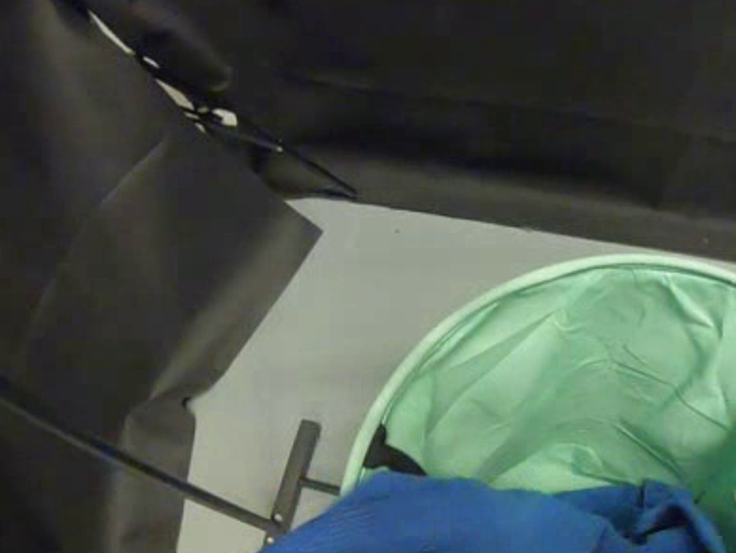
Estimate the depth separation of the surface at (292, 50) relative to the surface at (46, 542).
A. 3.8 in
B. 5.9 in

B

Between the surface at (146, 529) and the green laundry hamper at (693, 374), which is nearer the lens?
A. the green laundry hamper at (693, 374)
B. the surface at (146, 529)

A

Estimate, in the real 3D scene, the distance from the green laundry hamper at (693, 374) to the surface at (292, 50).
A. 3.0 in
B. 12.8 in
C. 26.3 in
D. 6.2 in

C

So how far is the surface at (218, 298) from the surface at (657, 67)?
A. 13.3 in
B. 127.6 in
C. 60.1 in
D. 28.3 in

D

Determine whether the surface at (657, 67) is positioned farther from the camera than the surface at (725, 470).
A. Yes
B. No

A

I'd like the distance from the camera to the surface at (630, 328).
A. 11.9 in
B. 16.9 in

B

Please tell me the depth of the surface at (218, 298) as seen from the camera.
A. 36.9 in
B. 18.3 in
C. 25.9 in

A

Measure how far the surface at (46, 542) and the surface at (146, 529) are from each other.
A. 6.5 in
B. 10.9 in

A

